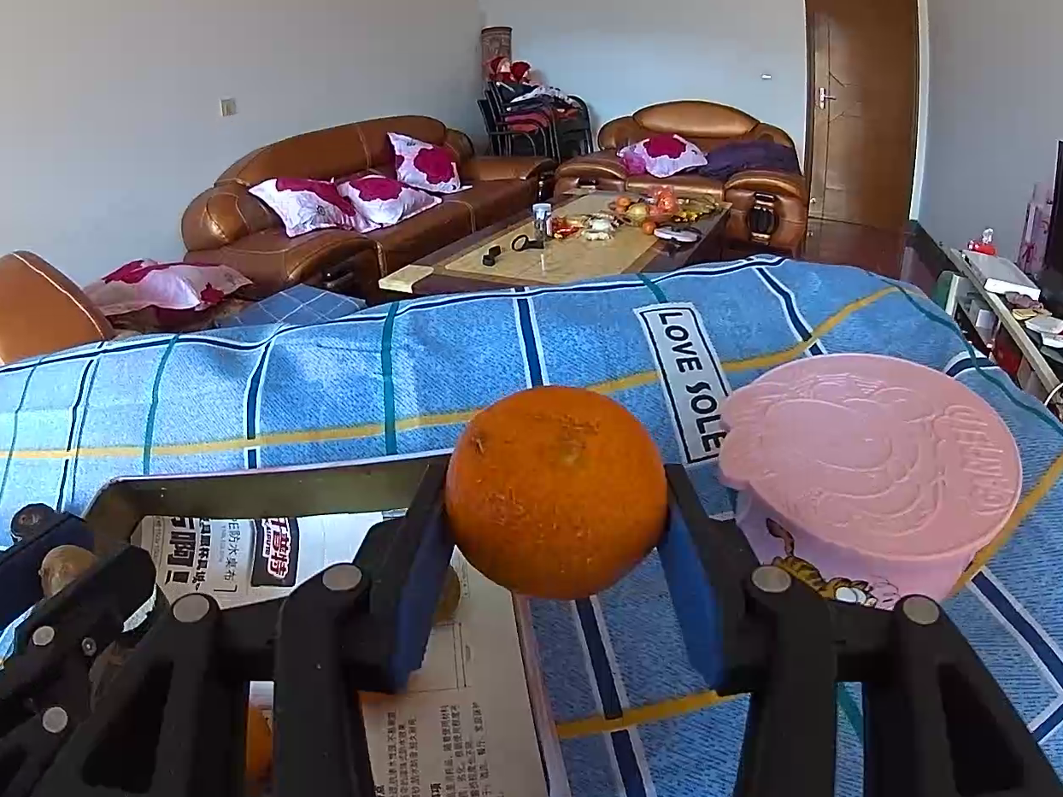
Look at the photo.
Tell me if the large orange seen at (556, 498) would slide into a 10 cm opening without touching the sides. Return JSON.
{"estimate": true}
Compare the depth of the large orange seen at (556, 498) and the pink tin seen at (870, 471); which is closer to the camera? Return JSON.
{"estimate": "large orange"}
